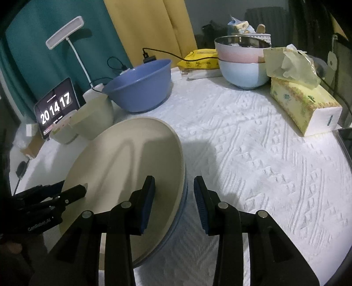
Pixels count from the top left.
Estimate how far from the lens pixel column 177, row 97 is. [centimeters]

around 28.9 centimeters

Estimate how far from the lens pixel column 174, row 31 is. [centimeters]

around 30.1 centimeters

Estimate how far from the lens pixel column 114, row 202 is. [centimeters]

around 14.1 centimeters

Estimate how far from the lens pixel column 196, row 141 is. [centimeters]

around 18.2 centimeters

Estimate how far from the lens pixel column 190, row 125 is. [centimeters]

around 21.0 centimeters

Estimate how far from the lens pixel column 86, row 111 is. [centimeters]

around 29.1 centimeters

